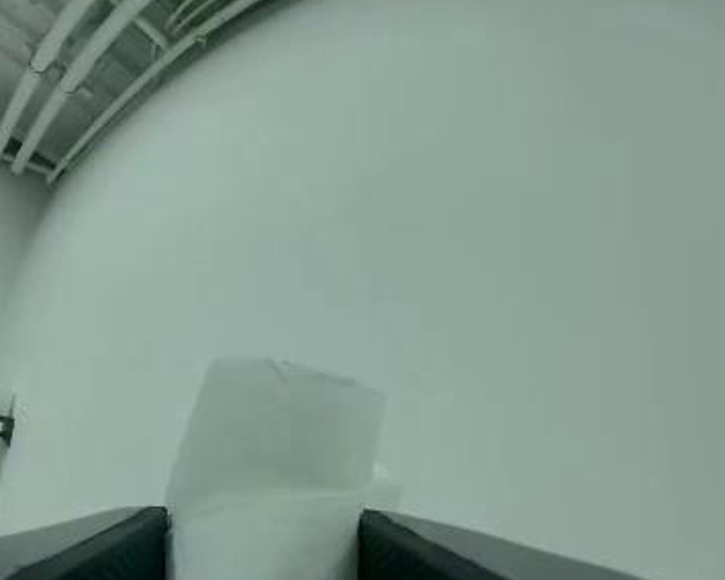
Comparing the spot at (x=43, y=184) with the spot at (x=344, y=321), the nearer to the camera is the spot at (x=344, y=321).
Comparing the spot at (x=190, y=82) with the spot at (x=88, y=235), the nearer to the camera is the spot at (x=88, y=235).
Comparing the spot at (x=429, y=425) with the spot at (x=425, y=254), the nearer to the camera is the spot at (x=429, y=425).
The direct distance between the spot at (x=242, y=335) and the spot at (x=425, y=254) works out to 21.1 cm.
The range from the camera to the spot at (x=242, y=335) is 32.8 cm.
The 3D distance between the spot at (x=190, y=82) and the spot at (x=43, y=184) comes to 169.4 cm.
